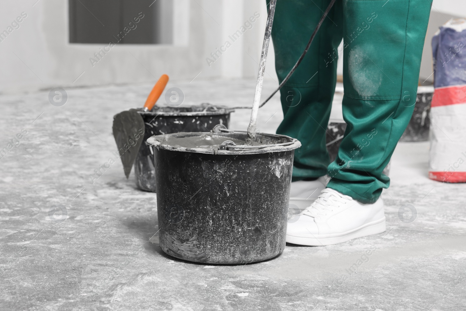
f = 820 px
width of the large black bucket at (222,196) = 0.26 m
the trowel at (134,126) long side = 0.29 m
the black bucket rim at (227,152) estimated length = 0.31 m
gripper opening for the white sneaker at (335,220) = 0.12 m
distance camera to the large black bucket at (222,196) = 1.63 m
